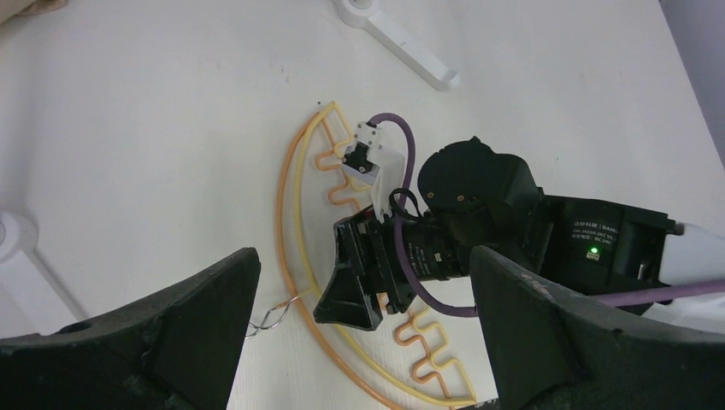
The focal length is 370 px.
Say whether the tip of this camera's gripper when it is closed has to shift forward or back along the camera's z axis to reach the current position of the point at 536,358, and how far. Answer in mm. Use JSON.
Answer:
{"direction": "back", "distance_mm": 58}

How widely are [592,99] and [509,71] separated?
16.5 centimetres

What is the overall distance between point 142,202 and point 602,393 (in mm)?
456

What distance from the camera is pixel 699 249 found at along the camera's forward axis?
218mm

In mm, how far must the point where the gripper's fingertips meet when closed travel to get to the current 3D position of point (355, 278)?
175

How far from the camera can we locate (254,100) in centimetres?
47.5

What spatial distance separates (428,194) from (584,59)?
0.587 meters

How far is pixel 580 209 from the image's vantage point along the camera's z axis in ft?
0.840

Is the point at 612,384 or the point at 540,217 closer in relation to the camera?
the point at 612,384

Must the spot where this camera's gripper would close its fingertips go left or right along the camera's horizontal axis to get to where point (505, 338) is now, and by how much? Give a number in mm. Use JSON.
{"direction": "right", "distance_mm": 43}

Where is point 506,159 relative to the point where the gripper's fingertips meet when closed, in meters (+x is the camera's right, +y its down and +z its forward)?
(0.089, -0.048, 0.083)

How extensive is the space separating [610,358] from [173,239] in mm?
433

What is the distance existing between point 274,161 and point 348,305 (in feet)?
0.706

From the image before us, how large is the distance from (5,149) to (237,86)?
0.825ft

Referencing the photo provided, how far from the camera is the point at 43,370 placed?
0.051 m

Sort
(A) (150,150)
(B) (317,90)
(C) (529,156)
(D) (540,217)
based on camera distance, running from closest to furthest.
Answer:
(D) (540,217), (A) (150,150), (B) (317,90), (C) (529,156)

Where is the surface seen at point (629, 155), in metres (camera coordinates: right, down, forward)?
(0.440, -0.085, 0.616)

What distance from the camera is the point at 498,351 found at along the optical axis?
0.116 meters

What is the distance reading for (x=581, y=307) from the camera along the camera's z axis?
84 mm

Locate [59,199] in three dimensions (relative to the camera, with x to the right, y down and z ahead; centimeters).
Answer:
(-33.1, -0.7, 39.2)

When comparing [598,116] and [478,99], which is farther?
[598,116]

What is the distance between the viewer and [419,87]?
0.544 m

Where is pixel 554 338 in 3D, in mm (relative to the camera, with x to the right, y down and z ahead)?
(41, 30, 82)

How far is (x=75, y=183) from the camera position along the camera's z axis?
1.310 ft

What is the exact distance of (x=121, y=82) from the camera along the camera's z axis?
440mm

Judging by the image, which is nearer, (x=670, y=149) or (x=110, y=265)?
(x=110, y=265)

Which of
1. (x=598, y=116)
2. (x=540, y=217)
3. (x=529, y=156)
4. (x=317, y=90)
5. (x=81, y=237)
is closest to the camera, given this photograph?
(x=540, y=217)
